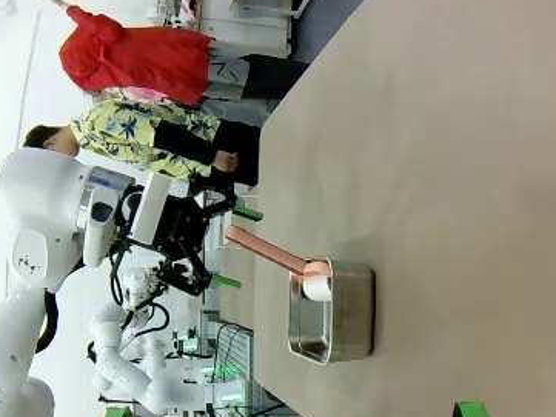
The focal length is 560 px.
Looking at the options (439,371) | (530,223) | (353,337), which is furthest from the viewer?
(353,337)

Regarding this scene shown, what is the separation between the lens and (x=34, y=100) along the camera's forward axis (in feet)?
15.357

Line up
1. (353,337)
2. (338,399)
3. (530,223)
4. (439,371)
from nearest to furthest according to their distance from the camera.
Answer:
(530,223), (439,371), (353,337), (338,399)

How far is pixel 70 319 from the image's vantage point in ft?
15.388

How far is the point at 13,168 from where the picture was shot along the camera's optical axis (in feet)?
2.151

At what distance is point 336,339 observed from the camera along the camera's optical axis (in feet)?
1.948

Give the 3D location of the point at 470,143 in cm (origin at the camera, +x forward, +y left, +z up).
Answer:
(46.0, -16.4, 5.8)

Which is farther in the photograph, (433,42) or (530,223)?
(433,42)

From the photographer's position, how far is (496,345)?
39.9 centimetres

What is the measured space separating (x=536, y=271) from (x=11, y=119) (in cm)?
503.6

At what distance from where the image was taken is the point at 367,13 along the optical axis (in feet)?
2.313

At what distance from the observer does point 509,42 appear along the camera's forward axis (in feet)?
1.344

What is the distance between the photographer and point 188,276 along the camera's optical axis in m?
0.713

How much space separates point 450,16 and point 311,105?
439 millimetres

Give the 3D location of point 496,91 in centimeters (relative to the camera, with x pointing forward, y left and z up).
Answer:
(42.6, -17.6, 9.9)

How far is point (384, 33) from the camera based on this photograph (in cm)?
65.1

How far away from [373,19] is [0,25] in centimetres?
494.8

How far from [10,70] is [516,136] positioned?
510.9 centimetres

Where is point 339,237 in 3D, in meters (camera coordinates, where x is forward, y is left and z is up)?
(0.752, -0.083, -0.039)

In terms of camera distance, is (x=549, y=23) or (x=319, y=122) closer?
(x=549, y=23)

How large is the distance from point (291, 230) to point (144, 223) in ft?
1.370

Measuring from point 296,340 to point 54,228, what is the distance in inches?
14.04

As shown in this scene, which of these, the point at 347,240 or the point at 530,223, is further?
the point at 347,240
